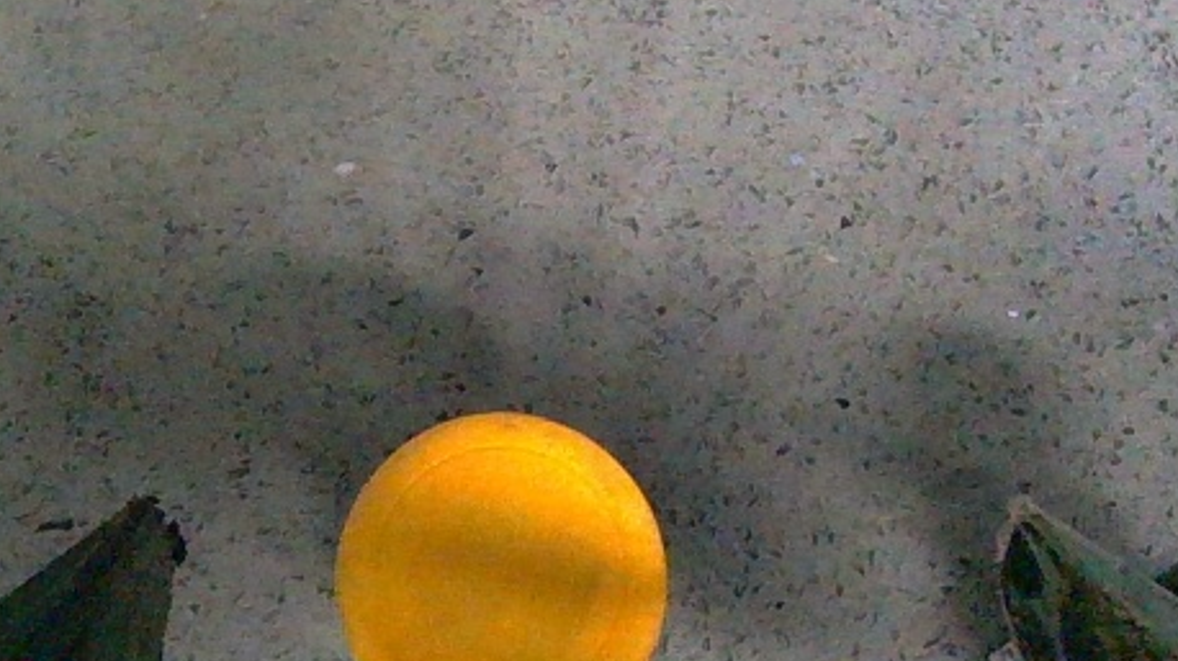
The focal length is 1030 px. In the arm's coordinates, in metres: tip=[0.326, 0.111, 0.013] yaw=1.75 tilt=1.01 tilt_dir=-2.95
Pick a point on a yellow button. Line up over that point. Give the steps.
Yellow button: pixel (500, 579)
Going straight down, the gripper lands at: (567, 563)
Gap right in the picture ≈ -0.007 m
Gap up in the picture ≈ -0.002 m
Picture right, in the arm's axes = (cos(yaw), sin(yaw)) = (cos(1.75), sin(1.75)) = (-0.178, 0.984)
Picture up, in the arm's axes = (-sin(yaw), cos(yaw)) = (-0.984, -0.178)
Move = gap right × picture right + gap up × picture up = -0.007 × (-0.178, 0.984) + (-0.002) × (-0.984, -0.178) = (0.003, -0.007) m
Goal = tip + move = (0.326, 0.111) + (0.003, -0.007) = (0.329, 0.104) m
Distance to move = √(0.003² + (-0.007)²) = 0.008 m
Lined up before moving (within 0.02 m)? 0.008 < 0.02, so yes
